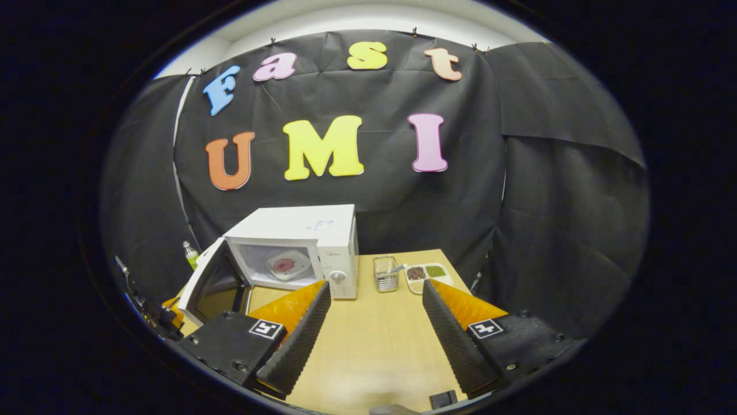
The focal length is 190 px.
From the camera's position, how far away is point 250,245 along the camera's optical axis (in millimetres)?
534

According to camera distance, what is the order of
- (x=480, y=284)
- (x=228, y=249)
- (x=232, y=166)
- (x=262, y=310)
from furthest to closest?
(x=480, y=284)
(x=232, y=166)
(x=228, y=249)
(x=262, y=310)

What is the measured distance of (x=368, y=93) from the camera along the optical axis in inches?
28.17

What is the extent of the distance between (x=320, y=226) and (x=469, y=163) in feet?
2.68

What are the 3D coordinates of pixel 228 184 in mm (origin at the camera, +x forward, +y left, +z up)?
(773, 769, 172)

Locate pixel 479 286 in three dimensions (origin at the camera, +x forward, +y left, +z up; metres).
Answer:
(1.154, -0.860, -0.661)

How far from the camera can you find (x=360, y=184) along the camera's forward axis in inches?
33.35

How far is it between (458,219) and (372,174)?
545mm

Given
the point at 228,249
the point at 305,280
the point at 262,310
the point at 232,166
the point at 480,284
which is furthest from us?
the point at 480,284

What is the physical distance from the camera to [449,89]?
27.48 inches

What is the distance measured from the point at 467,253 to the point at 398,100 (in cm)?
107.7

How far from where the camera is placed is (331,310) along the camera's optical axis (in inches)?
19.30

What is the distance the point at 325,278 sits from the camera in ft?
1.58

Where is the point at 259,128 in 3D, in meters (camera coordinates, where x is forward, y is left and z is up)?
(0.702, 0.548, 0.474)

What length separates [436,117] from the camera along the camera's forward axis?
29.75 inches

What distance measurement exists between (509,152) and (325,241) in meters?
1.08

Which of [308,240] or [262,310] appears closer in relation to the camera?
[262,310]

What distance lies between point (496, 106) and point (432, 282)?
1188 millimetres

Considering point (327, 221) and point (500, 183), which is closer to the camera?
point (327, 221)

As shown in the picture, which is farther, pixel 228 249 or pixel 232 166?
pixel 232 166

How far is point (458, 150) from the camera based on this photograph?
0.82 metres

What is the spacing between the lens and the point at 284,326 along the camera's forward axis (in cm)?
6.8

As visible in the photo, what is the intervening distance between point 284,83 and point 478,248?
1566 mm
